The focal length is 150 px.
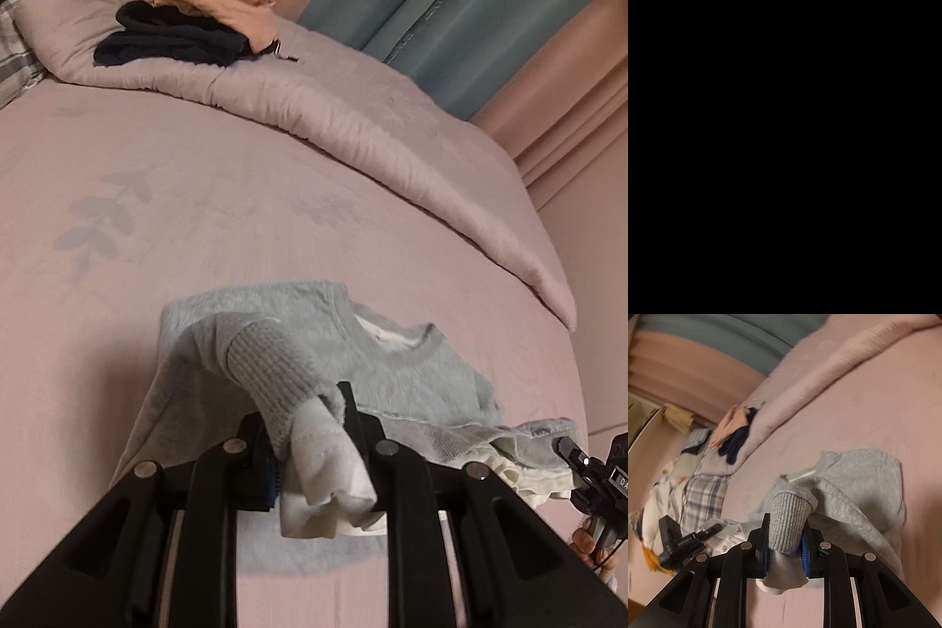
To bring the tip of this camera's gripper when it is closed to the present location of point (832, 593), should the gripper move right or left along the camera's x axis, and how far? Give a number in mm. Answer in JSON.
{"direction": "right", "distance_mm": 19}

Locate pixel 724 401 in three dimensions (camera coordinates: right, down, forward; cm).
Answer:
(-54.4, -63.7, 115.6)

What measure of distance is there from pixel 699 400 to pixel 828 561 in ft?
4.92

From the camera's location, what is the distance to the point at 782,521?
8.8cm

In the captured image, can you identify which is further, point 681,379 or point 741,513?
point 681,379

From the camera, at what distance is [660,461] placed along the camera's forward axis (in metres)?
1.02

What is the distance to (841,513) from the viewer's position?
4.08 inches

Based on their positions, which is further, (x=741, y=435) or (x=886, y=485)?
(x=741, y=435)

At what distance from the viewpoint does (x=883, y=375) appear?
0.21 metres

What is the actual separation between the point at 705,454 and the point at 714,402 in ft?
1.74

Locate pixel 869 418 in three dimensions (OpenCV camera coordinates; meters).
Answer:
(0.148, -0.094, 0.218)

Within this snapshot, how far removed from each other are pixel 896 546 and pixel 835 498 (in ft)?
0.32

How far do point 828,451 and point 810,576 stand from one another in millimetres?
242

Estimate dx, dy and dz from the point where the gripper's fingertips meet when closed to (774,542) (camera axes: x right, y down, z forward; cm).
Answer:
(-0.7, 0.0, -4.4)

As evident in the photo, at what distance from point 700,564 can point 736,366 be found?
1.25m

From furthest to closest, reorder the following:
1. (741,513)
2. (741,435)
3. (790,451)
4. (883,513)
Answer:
(741,435)
(741,513)
(790,451)
(883,513)

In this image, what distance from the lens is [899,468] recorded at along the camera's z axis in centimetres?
14.0

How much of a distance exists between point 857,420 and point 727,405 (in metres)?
1.26

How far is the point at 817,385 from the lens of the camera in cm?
35.8

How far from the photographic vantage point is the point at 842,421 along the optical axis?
0.896ft

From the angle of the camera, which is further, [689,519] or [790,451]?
[689,519]

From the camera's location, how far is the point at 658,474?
0.98 m

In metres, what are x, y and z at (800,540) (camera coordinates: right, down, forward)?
(0.010, 0.045, 0.088)

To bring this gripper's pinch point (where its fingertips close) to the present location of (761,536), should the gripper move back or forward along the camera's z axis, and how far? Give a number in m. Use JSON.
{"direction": "back", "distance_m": 0.042}

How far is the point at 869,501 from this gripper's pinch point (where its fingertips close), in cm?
10.9

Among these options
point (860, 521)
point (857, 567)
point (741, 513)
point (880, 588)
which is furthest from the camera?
point (741, 513)

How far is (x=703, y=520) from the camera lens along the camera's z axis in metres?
0.70
